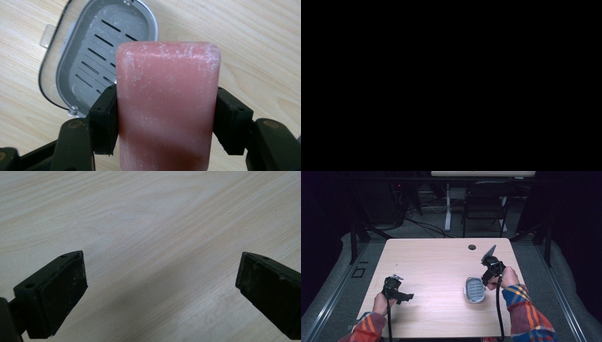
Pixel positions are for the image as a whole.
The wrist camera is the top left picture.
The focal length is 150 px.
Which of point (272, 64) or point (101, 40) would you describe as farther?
point (272, 64)

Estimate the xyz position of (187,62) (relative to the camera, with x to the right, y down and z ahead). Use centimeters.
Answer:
(1.7, -1.0, 7.0)

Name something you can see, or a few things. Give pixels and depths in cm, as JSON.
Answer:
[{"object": "pink soap bar", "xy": [166, 103], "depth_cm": 7.6}, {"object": "grey soap dish", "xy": [103, 53], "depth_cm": 16.2}]

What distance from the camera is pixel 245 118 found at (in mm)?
70

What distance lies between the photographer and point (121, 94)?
0.08m

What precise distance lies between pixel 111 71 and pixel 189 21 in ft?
0.35

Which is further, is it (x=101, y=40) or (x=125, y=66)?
(x=101, y=40)

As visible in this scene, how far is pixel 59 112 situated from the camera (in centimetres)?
21.0

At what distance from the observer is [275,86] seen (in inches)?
7.67

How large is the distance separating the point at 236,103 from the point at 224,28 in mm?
138

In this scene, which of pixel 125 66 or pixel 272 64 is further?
pixel 272 64

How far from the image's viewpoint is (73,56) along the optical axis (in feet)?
0.55

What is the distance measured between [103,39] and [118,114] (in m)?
0.10

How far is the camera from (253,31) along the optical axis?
182 mm

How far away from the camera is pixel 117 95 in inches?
3.19

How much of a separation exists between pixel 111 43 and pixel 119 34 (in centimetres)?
1.2

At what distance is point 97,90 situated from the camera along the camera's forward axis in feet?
0.55

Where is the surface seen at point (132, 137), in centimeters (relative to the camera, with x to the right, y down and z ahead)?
(-0.9, 2.7, 8.2)
